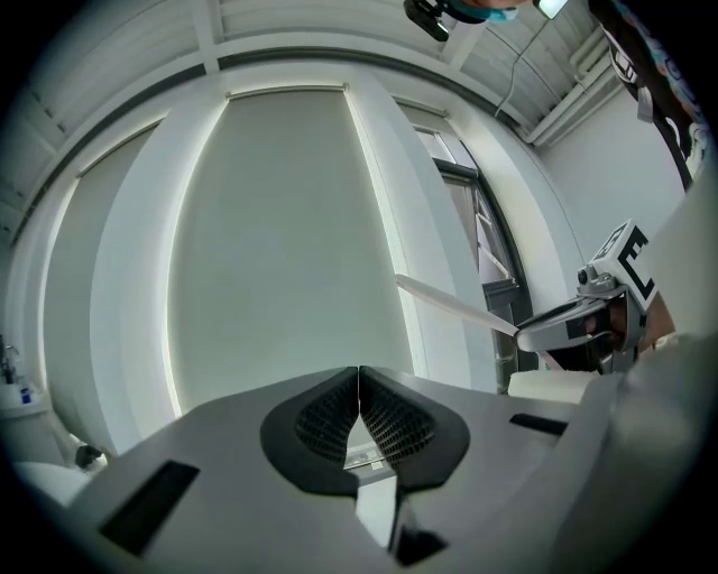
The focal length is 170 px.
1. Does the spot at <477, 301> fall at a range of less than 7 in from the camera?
No
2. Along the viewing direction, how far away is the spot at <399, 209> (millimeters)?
511 mm
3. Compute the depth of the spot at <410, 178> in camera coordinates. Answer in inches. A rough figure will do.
17 in
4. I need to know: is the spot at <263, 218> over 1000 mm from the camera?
No
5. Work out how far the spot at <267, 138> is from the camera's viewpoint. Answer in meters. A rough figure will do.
0.57 m
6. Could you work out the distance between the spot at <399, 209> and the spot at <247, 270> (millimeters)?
515 mm
